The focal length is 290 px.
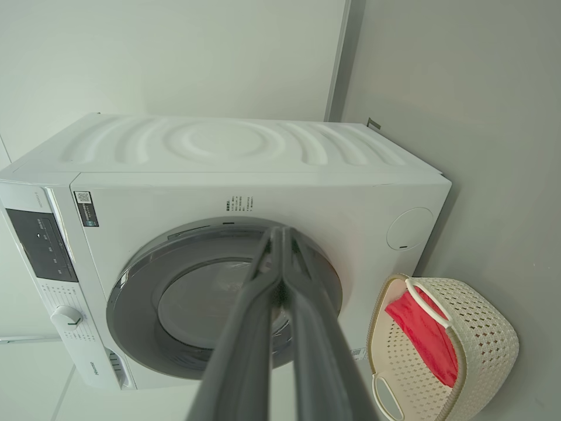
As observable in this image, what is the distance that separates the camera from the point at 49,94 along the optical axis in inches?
33.54

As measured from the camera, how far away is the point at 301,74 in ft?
3.276

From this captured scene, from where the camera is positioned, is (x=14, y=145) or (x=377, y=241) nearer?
(x=377, y=241)

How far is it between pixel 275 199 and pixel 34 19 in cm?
87.2

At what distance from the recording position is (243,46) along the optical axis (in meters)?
0.931

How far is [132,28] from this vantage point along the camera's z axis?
0.830 meters

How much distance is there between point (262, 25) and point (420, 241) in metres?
0.785

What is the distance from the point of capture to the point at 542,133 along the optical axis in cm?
37.2

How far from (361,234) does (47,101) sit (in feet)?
3.269

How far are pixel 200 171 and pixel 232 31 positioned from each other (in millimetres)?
630

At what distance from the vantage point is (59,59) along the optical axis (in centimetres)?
82.0

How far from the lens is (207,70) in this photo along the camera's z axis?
0.951 meters

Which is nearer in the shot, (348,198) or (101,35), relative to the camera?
(348,198)

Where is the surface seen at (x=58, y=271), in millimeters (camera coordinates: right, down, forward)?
(-371, 101, 451)

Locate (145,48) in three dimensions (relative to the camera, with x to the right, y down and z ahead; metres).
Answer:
(-0.400, -0.477, 0.860)

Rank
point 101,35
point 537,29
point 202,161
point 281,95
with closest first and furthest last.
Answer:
point 537,29 → point 202,161 → point 101,35 → point 281,95

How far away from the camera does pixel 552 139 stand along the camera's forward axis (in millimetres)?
358

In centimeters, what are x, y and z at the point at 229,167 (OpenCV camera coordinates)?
(-9.4, -7.7, 52.5)

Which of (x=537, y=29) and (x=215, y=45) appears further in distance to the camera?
(x=215, y=45)

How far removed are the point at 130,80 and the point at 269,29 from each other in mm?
455

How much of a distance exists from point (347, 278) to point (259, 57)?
2.477ft

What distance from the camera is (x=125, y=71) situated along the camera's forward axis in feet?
2.873

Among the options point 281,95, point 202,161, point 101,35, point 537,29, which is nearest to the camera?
point 537,29
